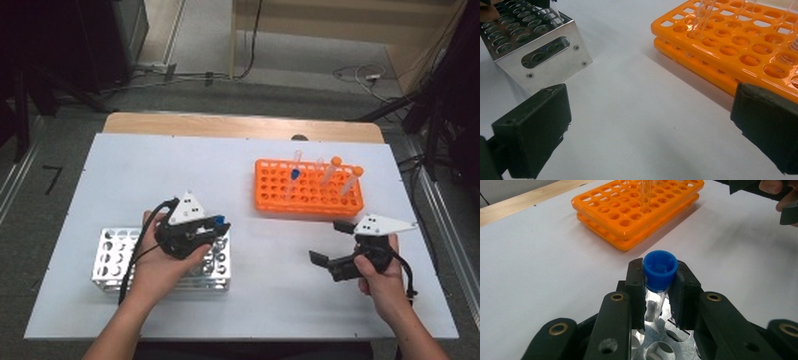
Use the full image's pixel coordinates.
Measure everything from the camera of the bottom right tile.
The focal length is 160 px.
Which of the spot at (786,257) and the blue cap @ (660,268) is at the front, depth-wise?
Answer: the blue cap @ (660,268)
How far does the metal rack @ (656,341) sit from the spot at (773,250), in metres?
Answer: ~0.308 metres
Is the spot at (496,209) in excess of 0.26 metres from the lens?
Answer: yes
